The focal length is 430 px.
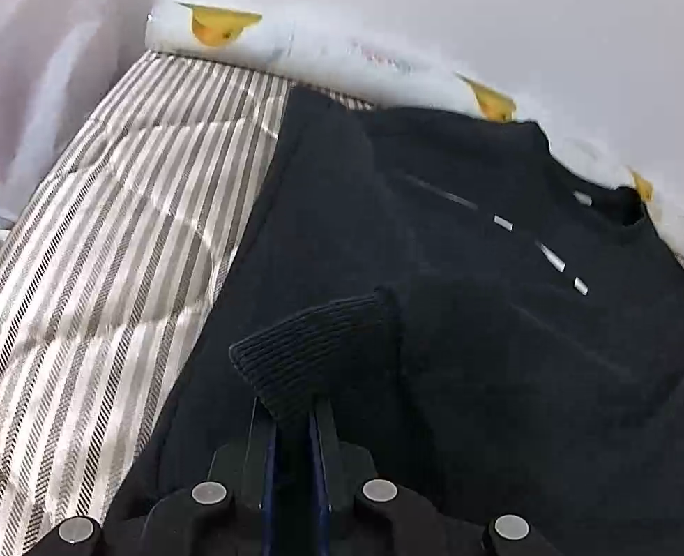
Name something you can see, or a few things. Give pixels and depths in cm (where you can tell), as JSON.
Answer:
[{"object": "dark navy sweatshirt", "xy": [505, 303]}, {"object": "duck-print pillow", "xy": [268, 31], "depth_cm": 29.3}]

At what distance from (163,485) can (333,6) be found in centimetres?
36.7

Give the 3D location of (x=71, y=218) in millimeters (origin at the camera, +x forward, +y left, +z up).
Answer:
(170, 125, 29)

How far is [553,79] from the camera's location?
0.367 m

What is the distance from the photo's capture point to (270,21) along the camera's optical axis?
0.972ft

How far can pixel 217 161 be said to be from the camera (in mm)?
226

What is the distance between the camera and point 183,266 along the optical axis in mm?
177

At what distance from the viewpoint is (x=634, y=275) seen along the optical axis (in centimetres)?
31.3

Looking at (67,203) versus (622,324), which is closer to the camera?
(67,203)

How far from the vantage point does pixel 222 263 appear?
186mm

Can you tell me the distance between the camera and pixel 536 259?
0.793ft

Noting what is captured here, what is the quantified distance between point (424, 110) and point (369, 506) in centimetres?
29.7

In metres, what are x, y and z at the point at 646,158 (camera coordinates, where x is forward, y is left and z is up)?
(0.426, -0.388, 0.152)

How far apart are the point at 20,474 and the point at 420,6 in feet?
1.361

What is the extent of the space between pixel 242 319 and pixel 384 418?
2.41 inches

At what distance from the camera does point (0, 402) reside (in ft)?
0.366

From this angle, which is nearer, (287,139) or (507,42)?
(287,139)

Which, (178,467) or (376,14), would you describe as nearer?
(178,467)
